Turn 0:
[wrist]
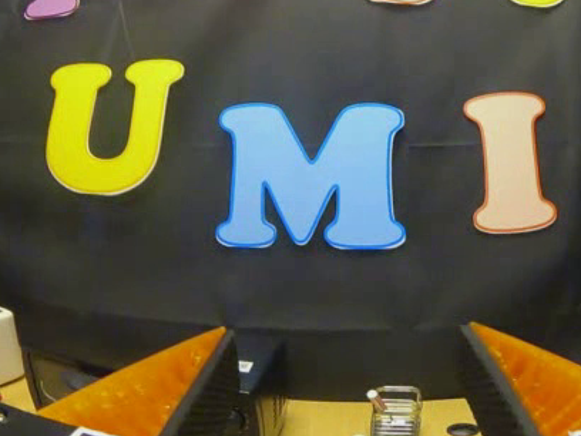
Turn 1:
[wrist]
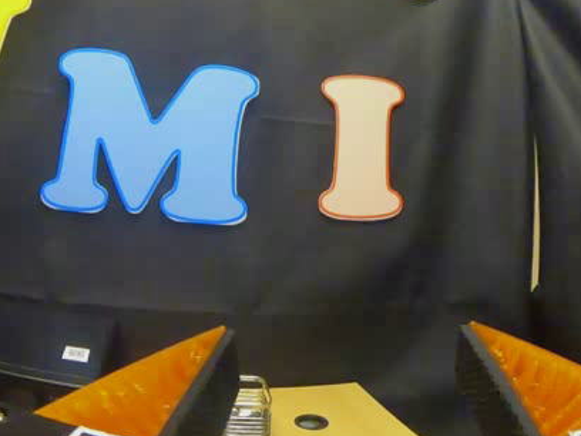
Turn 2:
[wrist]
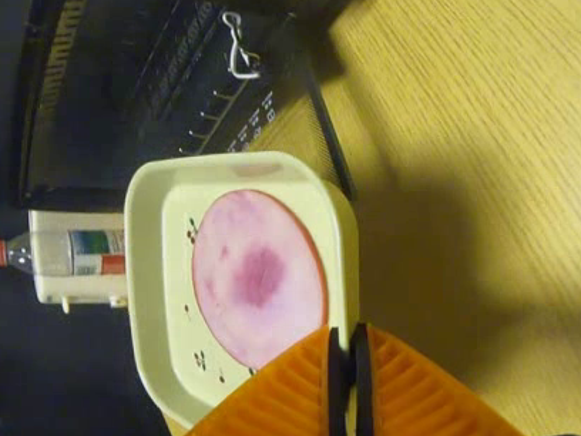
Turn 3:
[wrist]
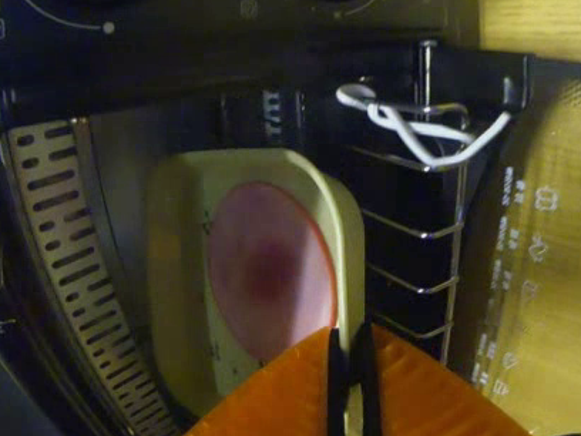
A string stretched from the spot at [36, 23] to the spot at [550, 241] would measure 18.6 cm.
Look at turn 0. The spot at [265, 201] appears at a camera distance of 84.4 cm.
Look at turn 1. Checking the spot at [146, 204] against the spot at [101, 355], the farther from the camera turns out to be the spot at [146, 204].
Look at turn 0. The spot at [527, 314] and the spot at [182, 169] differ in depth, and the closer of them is the spot at [527, 314].
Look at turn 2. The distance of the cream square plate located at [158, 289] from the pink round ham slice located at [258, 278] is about 8.7 cm.
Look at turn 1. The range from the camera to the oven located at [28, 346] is 45.8 cm.
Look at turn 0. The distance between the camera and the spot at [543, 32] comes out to 76.2 cm.
